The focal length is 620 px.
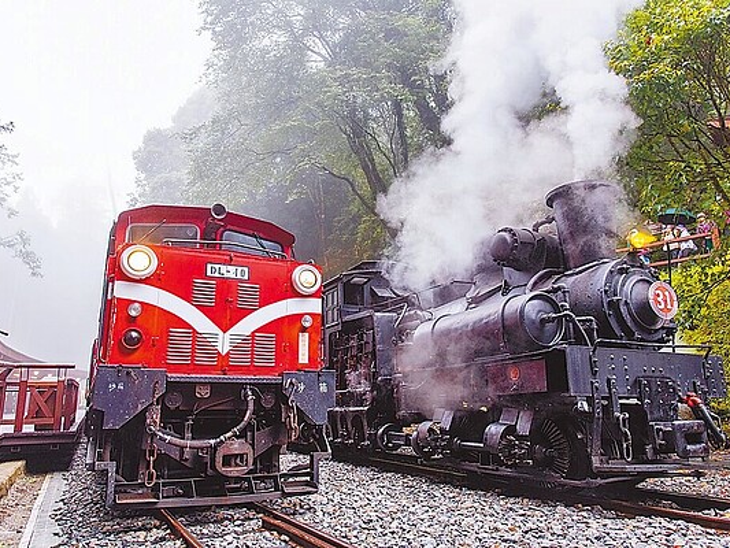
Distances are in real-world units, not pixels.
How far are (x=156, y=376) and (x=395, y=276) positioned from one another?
23.0 feet

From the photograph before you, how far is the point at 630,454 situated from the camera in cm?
579

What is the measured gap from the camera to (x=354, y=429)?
10264 millimetres

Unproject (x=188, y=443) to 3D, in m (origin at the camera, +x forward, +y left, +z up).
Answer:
(5.04, 1.45, -1.39)

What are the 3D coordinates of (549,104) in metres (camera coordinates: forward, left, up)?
(8.93, -2.67, 2.44)

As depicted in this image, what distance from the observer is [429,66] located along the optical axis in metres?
17.6

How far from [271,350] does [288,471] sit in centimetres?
114

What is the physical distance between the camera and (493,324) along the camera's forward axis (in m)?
6.75

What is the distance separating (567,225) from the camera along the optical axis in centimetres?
711

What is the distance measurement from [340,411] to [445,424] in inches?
133

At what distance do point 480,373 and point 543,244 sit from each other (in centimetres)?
175

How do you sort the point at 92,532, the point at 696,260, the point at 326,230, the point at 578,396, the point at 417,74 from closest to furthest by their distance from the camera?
the point at 92,532
the point at 578,396
the point at 696,260
the point at 417,74
the point at 326,230

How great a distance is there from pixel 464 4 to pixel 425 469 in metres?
7.79

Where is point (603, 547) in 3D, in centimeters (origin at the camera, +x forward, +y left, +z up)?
(430, -165, -190)

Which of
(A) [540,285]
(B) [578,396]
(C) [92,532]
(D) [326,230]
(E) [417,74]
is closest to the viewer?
(C) [92,532]

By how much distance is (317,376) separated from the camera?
5.75 metres

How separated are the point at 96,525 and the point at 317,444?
1978 millimetres

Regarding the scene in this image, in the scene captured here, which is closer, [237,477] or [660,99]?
[237,477]

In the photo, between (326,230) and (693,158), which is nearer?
(693,158)

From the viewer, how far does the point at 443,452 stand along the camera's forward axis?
26.0 ft

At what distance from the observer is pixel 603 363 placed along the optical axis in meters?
5.99

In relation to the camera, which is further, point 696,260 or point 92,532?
point 696,260

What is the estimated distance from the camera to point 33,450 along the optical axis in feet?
29.2
